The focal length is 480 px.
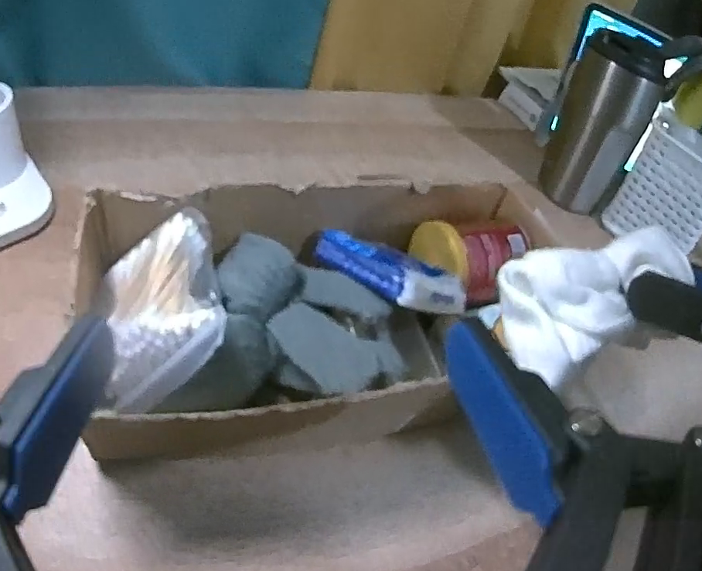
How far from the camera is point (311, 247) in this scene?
0.906 ft

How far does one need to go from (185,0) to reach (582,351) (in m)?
0.405

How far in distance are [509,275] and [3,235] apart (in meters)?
0.282

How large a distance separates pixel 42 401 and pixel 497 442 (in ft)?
0.296

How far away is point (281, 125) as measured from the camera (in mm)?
414

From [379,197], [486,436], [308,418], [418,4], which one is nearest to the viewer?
[486,436]

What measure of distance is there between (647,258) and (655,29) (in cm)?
40.0

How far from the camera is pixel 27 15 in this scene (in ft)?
0.973

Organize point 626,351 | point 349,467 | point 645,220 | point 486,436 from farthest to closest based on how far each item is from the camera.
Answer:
point 645,220 > point 626,351 > point 349,467 > point 486,436

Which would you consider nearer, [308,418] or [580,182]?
[308,418]

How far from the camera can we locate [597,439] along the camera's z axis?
0.078 meters

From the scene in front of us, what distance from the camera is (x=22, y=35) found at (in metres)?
0.311

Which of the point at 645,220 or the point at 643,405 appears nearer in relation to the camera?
the point at 643,405

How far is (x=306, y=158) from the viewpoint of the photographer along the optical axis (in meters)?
0.387

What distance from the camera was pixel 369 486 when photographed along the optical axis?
0.219 m

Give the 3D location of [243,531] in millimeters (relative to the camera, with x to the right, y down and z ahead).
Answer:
(-43, 113, 190)

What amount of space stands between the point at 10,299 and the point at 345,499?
21.3 centimetres

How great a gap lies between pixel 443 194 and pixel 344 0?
24.8 centimetres

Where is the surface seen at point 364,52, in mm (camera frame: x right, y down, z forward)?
(20, -240, 451)

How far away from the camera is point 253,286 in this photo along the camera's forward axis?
0.717ft

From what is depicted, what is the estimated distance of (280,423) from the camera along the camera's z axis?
0.574ft

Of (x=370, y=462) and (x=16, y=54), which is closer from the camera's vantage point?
(x=370, y=462)

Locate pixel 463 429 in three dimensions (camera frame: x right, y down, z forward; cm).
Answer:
(6.4, 8.1, 25.1)
